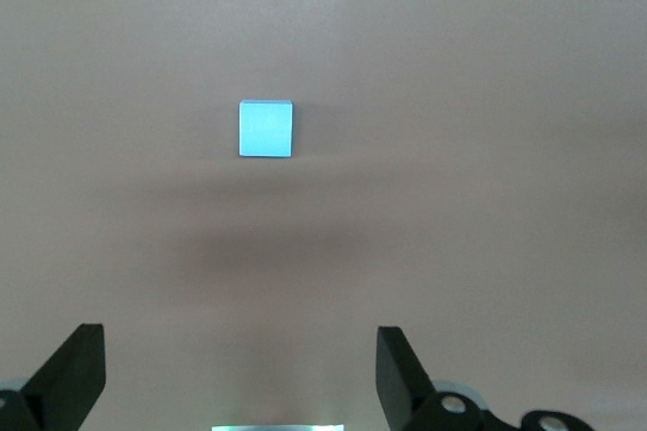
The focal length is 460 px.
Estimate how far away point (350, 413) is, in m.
0.674
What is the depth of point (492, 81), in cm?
57.4
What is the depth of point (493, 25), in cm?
56.0
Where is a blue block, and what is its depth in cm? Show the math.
Location: (263, 119)
Endpoints: (266, 100), (266, 156)
Apparent span = 156 − 100 = 56 px
Physical span ≈ 6.4 cm
Depth = focal length × physical span / apparent span = 460 × 6.4 / 56 = 52.6 cm
